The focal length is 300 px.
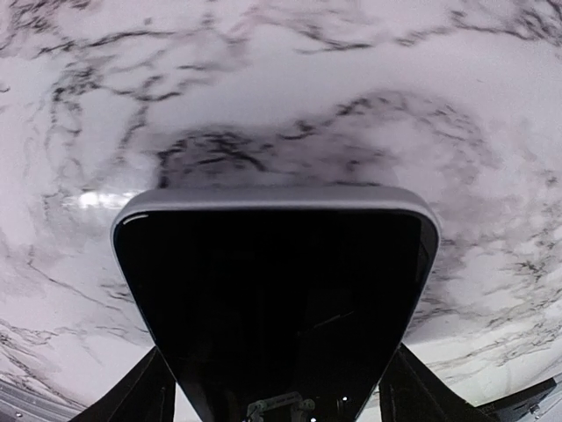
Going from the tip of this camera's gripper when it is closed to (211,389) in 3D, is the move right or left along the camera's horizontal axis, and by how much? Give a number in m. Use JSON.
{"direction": "left", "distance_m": 0.022}

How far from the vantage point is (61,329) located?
0.10m

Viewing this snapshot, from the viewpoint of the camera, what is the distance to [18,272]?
0.08 meters

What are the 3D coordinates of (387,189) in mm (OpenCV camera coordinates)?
(26, -4, 66)

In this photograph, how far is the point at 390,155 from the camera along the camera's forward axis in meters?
0.07

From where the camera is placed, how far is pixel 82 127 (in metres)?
0.06

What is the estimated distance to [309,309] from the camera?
6.9cm

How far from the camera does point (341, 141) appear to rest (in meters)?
0.06

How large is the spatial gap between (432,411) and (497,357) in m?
0.10

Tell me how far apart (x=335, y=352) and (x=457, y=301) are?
4.9cm

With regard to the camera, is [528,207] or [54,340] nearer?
[528,207]

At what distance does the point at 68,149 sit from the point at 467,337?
15.2 cm

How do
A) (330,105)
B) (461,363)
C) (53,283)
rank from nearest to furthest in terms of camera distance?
(330,105)
(53,283)
(461,363)

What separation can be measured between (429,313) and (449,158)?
0.182 feet

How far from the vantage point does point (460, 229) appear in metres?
0.07

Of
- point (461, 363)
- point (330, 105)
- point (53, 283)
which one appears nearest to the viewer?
point (330, 105)

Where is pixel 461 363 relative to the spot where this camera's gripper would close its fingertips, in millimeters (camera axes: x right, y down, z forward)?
(86, 20, 16)

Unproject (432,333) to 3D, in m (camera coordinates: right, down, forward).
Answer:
(0.059, 0.046, 0.096)

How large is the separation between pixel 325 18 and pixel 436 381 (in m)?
0.09

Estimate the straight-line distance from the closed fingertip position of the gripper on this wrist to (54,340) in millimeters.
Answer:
101

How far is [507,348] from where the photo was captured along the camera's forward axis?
0.11 metres

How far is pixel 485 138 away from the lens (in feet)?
0.20

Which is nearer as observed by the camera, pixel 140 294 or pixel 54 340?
pixel 140 294

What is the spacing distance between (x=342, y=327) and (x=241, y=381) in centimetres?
3.9

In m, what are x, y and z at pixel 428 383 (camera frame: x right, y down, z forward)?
(0.040, 0.046, 0.063)

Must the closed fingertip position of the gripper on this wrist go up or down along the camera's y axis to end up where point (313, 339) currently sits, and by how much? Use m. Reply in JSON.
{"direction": "up", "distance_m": 0.017}
